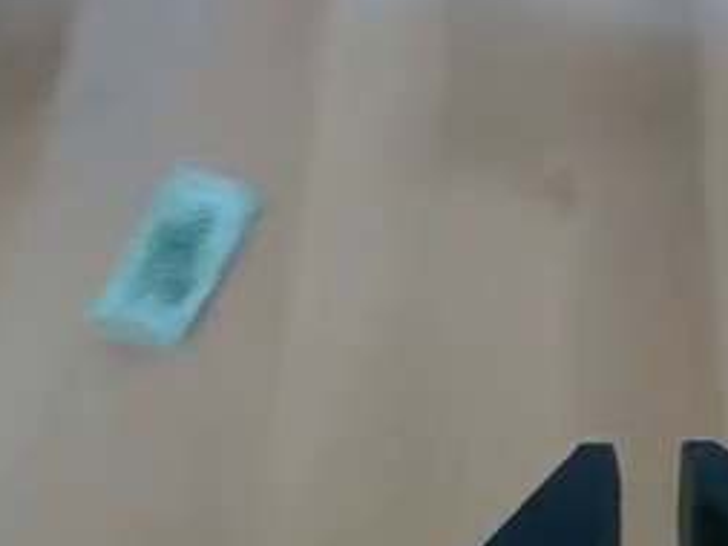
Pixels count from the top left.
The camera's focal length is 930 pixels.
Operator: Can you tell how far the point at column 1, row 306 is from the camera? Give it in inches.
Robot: Approximately 12.8 in
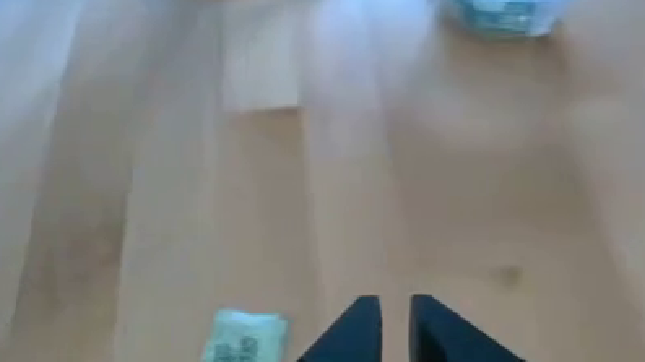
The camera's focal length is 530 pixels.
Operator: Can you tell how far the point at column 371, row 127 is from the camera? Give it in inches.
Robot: Approximately 11.9 in
